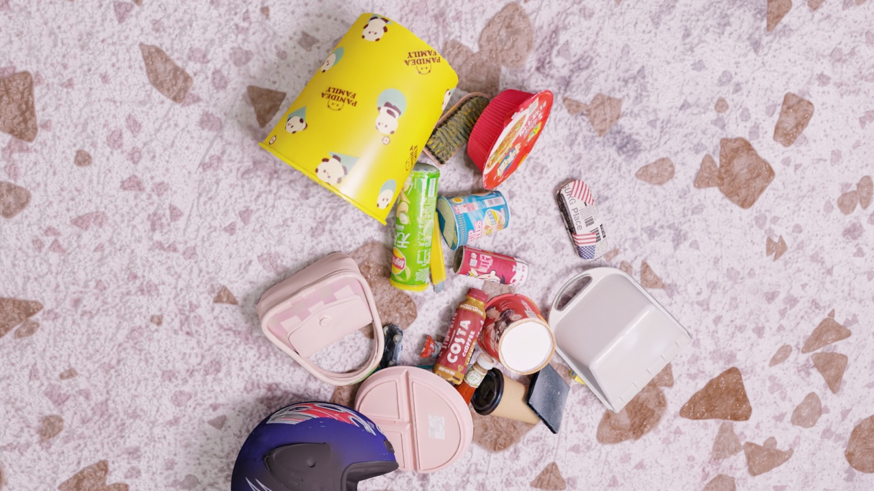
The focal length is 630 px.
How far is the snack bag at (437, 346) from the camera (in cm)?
118.7
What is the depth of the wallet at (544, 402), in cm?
121.3
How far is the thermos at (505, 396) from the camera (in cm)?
120.6
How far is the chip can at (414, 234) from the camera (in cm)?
109.0
